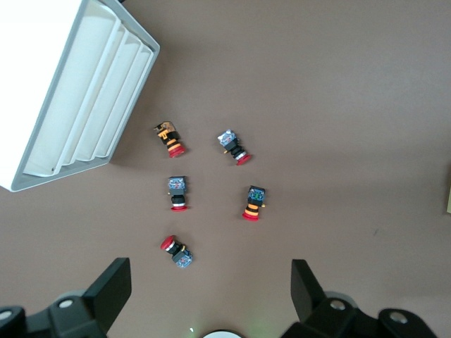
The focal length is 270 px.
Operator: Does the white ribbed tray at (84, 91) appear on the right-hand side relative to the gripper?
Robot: no
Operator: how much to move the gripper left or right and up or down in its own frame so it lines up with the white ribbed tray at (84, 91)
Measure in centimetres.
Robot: left 19.6 centimetres / up 15.7 centimetres
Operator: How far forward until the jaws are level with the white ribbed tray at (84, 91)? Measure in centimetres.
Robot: 24.1 centimetres
